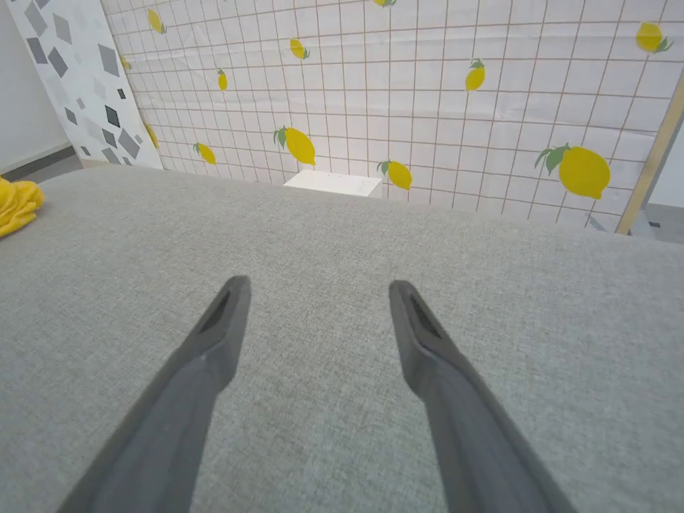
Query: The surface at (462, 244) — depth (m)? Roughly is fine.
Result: 0.23 m, roughly.
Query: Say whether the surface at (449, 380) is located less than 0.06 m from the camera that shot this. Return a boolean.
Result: False
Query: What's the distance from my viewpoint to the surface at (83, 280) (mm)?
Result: Approximately 216 mm.
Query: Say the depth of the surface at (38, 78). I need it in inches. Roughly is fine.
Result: I'd say 57 in.
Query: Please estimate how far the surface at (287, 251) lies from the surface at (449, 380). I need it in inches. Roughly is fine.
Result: I get 7 in.
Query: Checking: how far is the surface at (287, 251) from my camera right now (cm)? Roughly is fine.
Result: About 23 cm.
